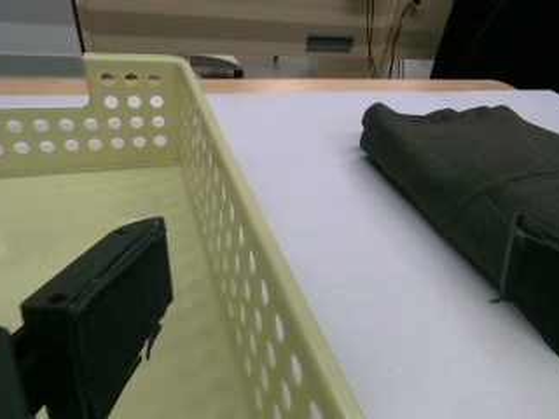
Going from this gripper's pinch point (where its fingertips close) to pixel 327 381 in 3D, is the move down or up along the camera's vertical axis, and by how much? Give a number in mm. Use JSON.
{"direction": "down", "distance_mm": 37}

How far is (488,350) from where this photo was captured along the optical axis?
8.09 inches

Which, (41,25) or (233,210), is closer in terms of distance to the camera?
(233,210)

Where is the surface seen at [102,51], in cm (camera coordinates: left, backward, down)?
(59.7, -130.2, -53.4)

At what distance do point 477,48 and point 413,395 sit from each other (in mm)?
1480

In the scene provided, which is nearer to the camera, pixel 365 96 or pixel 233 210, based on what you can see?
pixel 233 210

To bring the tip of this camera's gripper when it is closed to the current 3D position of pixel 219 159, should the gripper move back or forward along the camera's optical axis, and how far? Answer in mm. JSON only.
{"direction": "forward", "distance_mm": 69}

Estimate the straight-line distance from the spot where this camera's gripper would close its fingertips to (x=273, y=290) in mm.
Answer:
30

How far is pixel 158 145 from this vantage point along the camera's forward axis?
0.297 m

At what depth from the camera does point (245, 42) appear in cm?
143.4

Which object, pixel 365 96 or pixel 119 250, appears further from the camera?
pixel 365 96

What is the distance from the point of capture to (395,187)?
32.4 centimetres

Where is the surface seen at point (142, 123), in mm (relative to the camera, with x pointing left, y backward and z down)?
(102, -288, -65)

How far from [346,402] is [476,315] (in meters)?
0.167

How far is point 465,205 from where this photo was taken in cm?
25.1

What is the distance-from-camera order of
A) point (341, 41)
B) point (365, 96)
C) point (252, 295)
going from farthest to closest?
point (341, 41)
point (365, 96)
point (252, 295)

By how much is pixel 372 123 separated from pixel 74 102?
28.6 centimetres

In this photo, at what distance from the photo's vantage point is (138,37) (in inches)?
51.66

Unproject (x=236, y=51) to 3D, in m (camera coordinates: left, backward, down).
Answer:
(0.161, -1.448, -0.602)

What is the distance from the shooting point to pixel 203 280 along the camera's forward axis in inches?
8.74

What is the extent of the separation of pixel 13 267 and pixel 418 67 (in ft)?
6.712

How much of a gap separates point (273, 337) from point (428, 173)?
0.197m

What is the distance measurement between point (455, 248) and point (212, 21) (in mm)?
1337

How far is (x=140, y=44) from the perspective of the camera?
1.328 meters

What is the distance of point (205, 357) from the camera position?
18.5 cm

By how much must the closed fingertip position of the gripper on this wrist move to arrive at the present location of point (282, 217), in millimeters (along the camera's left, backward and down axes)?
(13, -164, -2)

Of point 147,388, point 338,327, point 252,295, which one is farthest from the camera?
point 338,327
